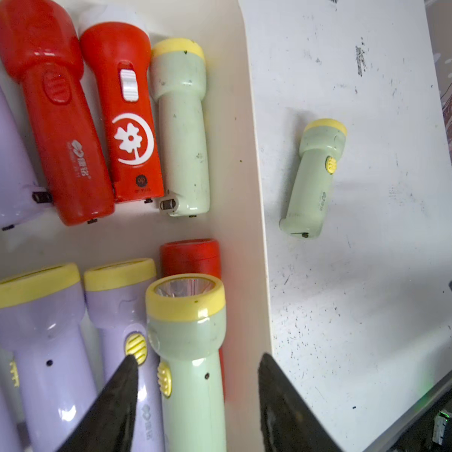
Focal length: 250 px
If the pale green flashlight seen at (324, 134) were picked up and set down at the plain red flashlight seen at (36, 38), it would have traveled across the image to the left.
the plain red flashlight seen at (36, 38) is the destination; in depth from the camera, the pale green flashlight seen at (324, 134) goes closer
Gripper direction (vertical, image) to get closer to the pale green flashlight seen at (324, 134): up.
